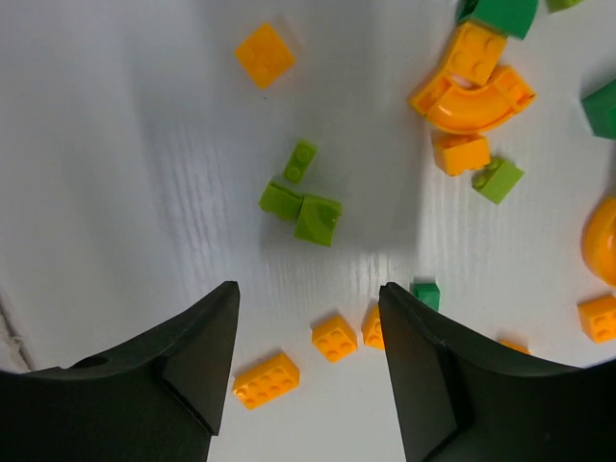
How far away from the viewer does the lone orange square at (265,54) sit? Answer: It's 0.132 metres away.
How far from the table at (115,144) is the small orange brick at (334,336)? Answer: About 0.125 metres apart.
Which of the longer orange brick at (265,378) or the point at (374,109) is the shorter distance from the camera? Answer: The point at (374,109) is in front.
